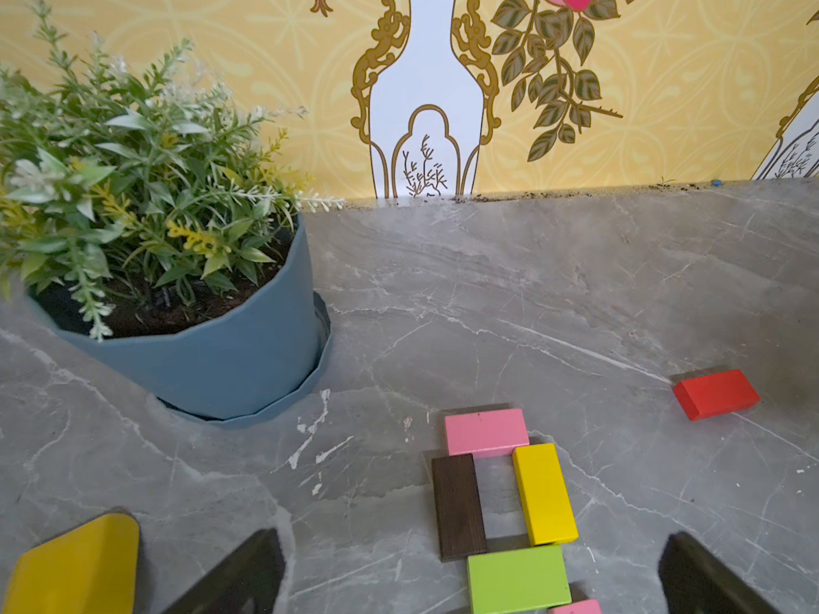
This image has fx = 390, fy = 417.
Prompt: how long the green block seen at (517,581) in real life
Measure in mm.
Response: Roughly 59 millimetres

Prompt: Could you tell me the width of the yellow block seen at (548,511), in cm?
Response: Roughly 3.1 centimetres

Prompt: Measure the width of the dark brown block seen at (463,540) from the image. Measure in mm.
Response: Roughly 29 millimetres

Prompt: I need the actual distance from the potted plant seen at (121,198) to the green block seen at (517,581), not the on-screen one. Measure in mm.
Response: Roughly 273 millimetres

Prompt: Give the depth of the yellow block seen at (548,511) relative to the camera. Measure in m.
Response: Roughly 0.259 metres

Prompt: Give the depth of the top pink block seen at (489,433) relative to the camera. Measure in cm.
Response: Roughly 28.7 centimetres

